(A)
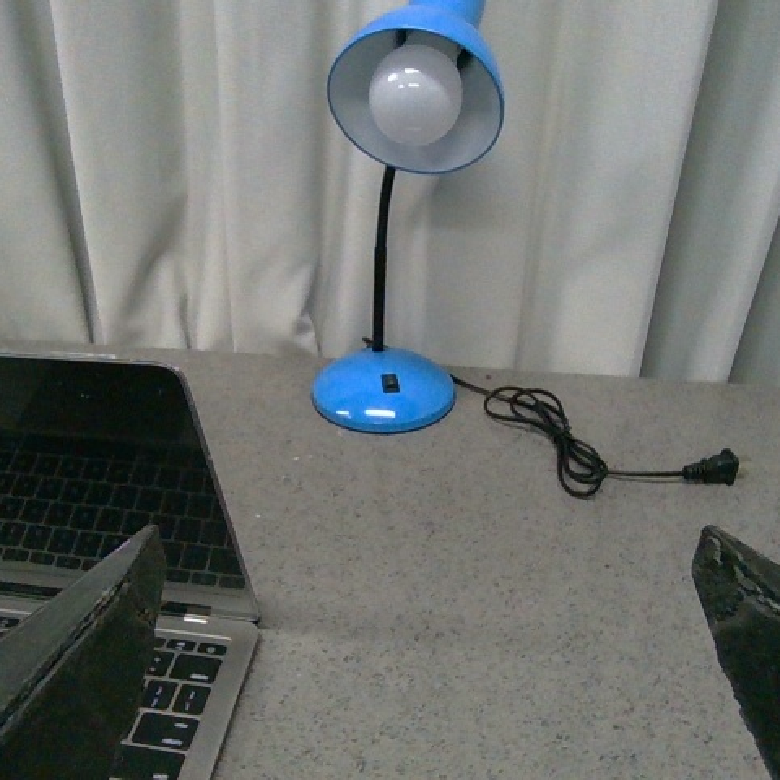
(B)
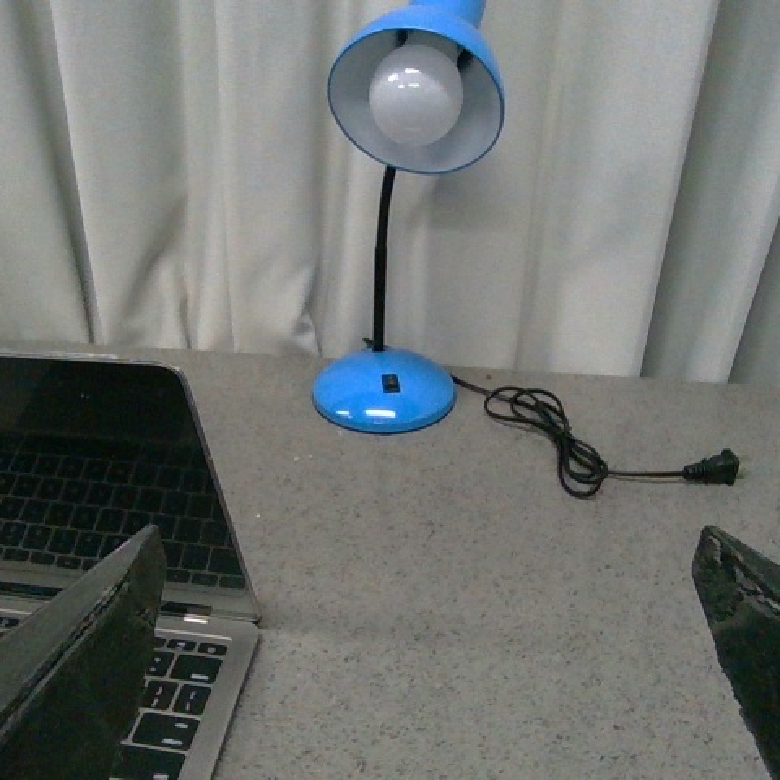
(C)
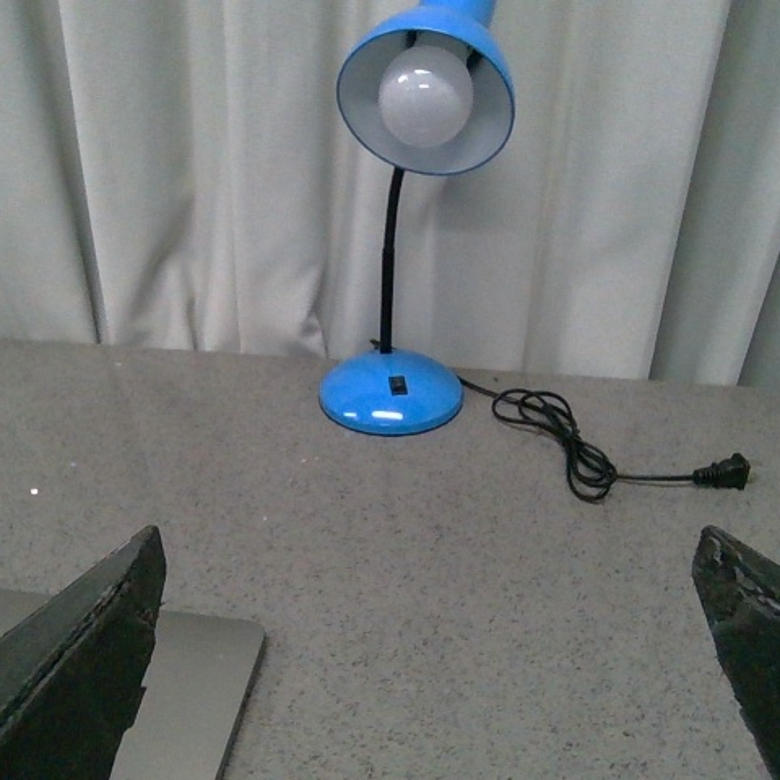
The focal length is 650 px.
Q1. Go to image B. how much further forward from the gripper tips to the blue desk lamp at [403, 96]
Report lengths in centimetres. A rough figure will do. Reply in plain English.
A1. Depth-wise, along the approach, the blue desk lamp at [403, 96] lies in front of the fingers by 36 centimeters.

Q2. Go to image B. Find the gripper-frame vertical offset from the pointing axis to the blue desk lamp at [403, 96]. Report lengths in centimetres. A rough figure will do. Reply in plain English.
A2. Seen from the wrist camera, the blue desk lamp at [403, 96] sits off the gripper axis vertically, at 3 centimeters up.

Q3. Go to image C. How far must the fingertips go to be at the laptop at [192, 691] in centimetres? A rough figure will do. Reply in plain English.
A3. The Euclidean distance from the gripper fingertips to the laptop at [192, 691] is 30 centimeters.

